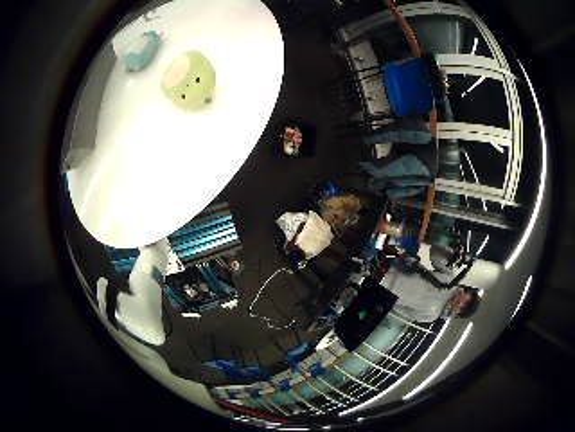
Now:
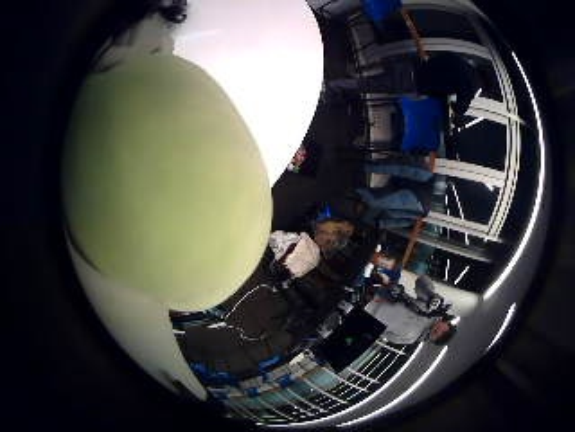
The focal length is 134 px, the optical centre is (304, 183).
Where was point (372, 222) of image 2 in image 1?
[380, 194]
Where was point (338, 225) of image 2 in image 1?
[343, 199]
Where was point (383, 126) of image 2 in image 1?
[380, 98]
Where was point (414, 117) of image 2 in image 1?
[403, 80]
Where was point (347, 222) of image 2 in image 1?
[352, 195]
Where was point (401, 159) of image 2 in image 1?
[397, 124]
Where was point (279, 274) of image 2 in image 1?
[293, 255]
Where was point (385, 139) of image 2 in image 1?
[383, 110]
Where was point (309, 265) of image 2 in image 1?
[322, 243]
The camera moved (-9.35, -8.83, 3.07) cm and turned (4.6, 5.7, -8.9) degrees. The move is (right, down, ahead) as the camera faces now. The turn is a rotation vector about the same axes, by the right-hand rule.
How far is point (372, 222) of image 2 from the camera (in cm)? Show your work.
Match in image 1: (380, 194)
Lens distortion: too large to triangulate
Depth ≈ 122.0 cm
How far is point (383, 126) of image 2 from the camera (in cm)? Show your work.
Match in image 1: (380, 98)
Lens distortion: too large to triangulate
Depth ≈ 196.8 cm
